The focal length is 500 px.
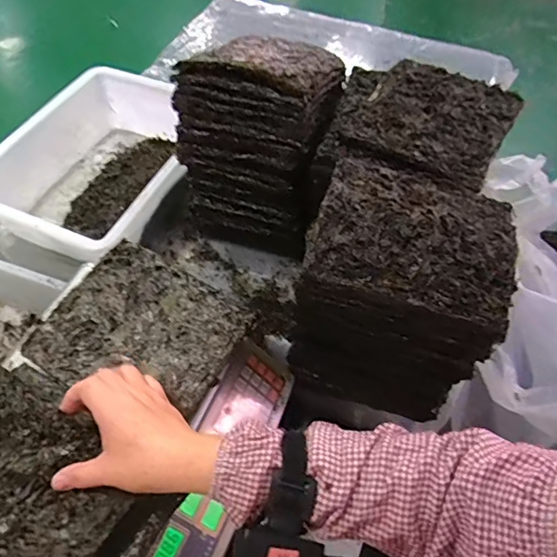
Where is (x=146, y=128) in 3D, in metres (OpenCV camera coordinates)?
(-0.250, -0.283, 0.944)

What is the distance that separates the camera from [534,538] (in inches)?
12.02

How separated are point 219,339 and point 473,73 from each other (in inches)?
45.32

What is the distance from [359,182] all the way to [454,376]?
0.755ft

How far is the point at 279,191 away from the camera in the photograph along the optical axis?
27.46 inches

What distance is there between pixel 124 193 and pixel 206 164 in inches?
7.17

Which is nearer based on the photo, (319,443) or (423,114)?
(319,443)

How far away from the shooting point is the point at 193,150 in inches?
27.63

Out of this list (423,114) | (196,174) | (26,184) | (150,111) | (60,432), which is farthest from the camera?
(150,111)

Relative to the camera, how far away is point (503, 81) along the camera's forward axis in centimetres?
132.5

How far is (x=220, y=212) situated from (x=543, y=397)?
0.55 meters

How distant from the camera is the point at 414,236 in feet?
1.60

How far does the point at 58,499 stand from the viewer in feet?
1.38

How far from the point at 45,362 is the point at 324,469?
318 mm

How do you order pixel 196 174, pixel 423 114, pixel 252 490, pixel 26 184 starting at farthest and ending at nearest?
pixel 26 184, pixel 196 174, pixel 423 114, pixel 252 490

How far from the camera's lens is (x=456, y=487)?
0.35 meters

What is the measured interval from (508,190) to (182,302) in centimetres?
75.4

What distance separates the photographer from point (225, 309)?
563 millimetres

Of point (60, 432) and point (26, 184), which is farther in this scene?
point (26, 184)

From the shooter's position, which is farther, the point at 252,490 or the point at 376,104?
the point at 376,104

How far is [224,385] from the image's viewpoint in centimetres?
58.9

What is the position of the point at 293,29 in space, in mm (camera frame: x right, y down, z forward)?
(39, -665, 1358)

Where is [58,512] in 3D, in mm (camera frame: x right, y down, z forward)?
(-189, 201, 416)
